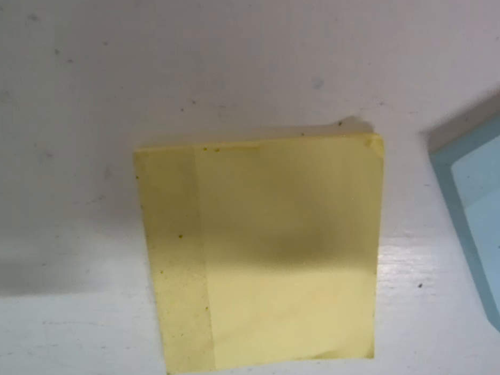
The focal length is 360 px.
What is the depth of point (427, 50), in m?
0.11
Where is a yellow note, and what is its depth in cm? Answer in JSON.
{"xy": [263, 251], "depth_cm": 12.4}
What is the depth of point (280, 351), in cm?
13.5
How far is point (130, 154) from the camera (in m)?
0.11
